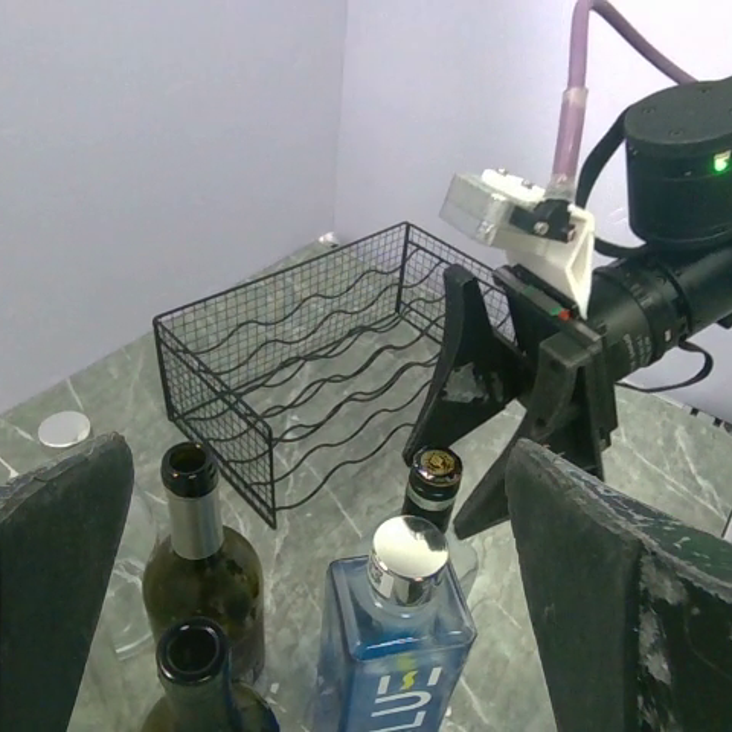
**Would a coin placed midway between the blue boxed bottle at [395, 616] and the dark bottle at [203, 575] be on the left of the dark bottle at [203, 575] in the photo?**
no

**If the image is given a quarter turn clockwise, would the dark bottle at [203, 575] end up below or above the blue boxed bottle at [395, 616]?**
above

